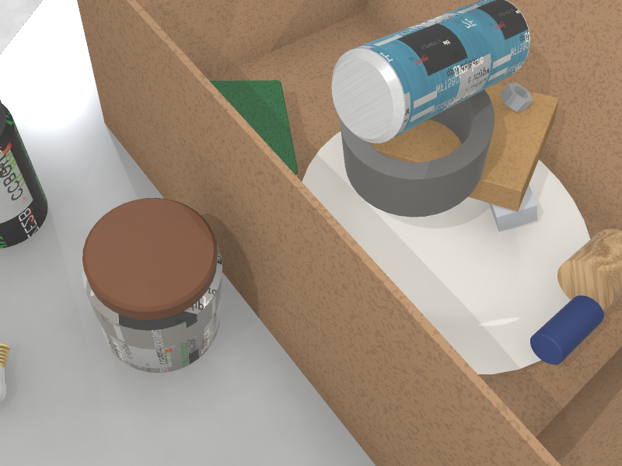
The depth at the cylinder at (567, 329) is 38.4 centimetres.
The depth at the surface at (127, 142) is 45.5 centimetres.
The depth at the can at (428, 68) is 30.8 centimetres.
The depth at the jar at (154, 283) is 30.7 centimetres.
The depth at the surface at (33, 422) is 35.5 centimetres.
